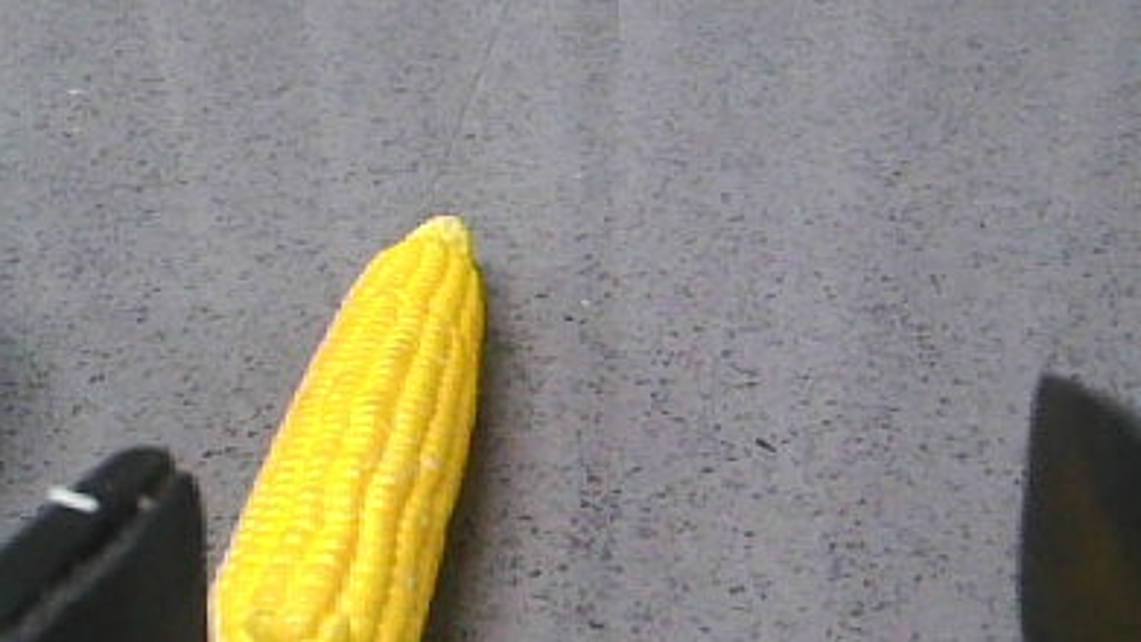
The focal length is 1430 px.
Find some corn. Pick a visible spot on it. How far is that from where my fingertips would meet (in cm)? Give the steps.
Where the fingertips would meet: at (631, 541), depth: about 11.7 cm
Corn: at (357, 488), depth: about 32.4 cm
Ahead = object depth - fingertip depth = 32.4 - 11.7 = 20.7 cm
Right of the fingertips: about -5.6 cm
Down from the fingertips: about 4.5 cm
Distance = sqrt(ahead^2 + right^2 + down^2) = sqrt(20.7^2 + (-5.6)^2 + 4.5^2) = 21.9 cm
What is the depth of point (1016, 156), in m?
0.532
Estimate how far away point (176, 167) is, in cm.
52.3
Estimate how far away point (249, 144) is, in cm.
53.7
